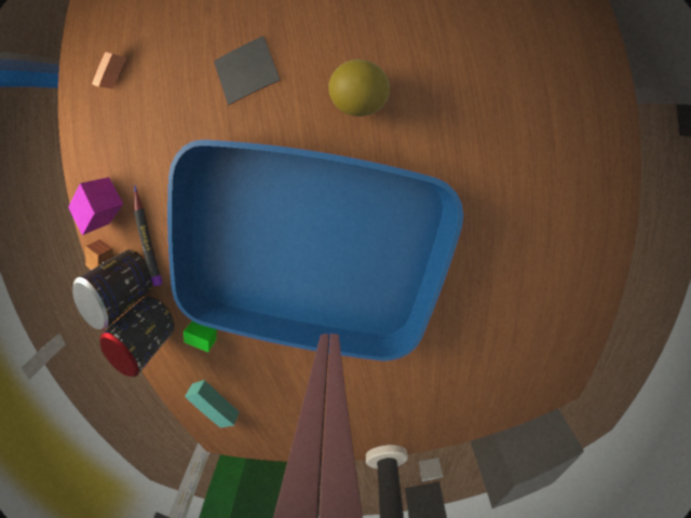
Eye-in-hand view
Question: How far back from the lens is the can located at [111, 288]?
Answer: roughly 23 cm

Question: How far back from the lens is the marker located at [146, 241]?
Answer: roughly 28 cm

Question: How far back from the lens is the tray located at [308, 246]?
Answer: roughly 29 cm

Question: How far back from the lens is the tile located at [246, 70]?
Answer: roughly 22 cm

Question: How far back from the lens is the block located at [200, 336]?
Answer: roughly 32 cm

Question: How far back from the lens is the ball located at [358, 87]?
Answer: roughly 19 cm

